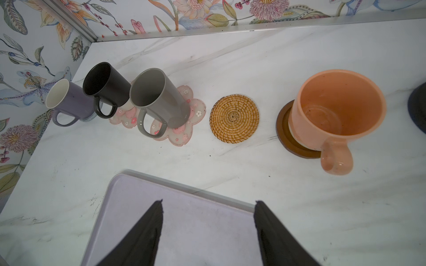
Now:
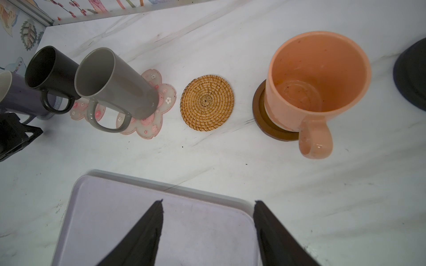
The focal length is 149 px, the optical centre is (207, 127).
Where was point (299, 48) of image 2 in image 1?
[323, 81]
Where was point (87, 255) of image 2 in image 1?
hidden
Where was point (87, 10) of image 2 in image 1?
[128, 31]
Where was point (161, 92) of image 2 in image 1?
[192, 106]
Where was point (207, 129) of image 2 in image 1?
[233, 141]
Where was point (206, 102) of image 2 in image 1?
[233, 117]
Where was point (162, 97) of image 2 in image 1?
[193, 111]
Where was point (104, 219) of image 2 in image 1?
[134, 215]
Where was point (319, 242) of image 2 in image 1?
[338, 254]
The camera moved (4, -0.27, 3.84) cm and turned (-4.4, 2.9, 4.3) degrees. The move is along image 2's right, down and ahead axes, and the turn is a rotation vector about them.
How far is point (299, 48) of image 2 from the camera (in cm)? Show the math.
Match in image 1: (323, 81)
Lens distortion: small, but non-square pixels can throw off triangulation
Depth ≈ 17.7 cm
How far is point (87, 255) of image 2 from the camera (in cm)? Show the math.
Match in image 1: hidden, so can't triangulate
Depth ≈ 28.3 cm
